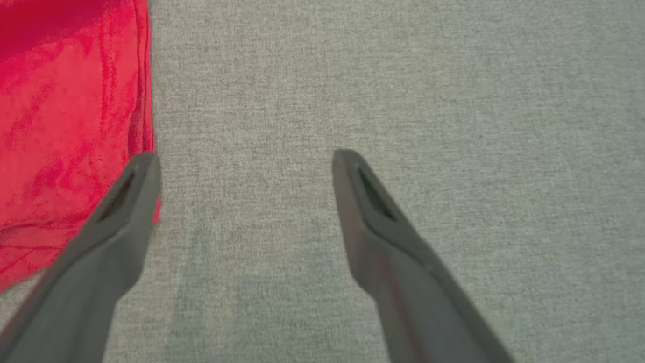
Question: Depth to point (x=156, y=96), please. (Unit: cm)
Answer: About 19.0 centimetres

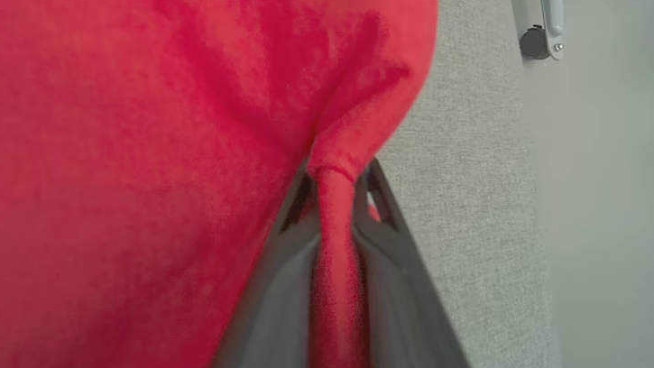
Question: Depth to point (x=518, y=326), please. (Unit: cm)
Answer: About 24.5 centimetres

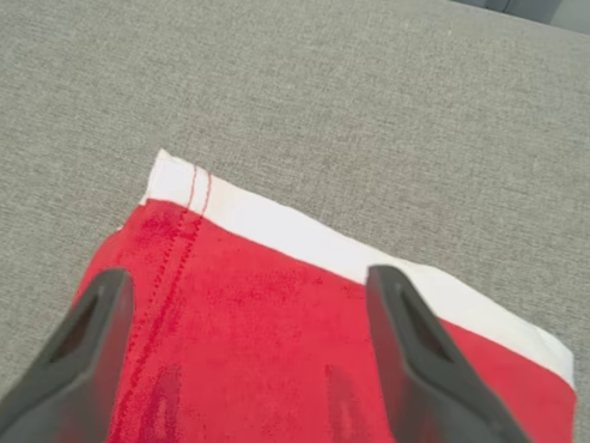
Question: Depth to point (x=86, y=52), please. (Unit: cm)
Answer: About 28.7 centimetres

